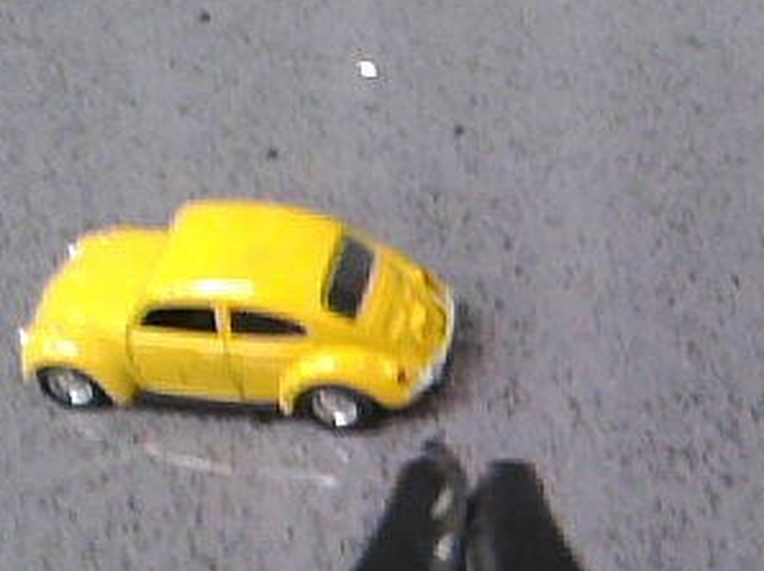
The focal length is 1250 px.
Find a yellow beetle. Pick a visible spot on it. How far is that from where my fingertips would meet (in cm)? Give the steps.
Where the fingertips would meet: at (470, 545), depth ≈ 11.7 cm
Yellow beetle: at (257, 303), depth ≈ 29.5 cm
Forward = object depth - fingertip depth = 29.5 - 11.7 = 17.8 cm
Right of the fingertips ≈ -4.9 cm
Down from the fingertips ≈ -0.9 cm
Total distance = √(forward² + right² + down²) = √(17.8² + (-4.9)² + (-0.9)²) = 18.5 cm
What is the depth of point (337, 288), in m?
0.301
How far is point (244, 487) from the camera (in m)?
0.299
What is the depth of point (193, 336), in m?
0.302
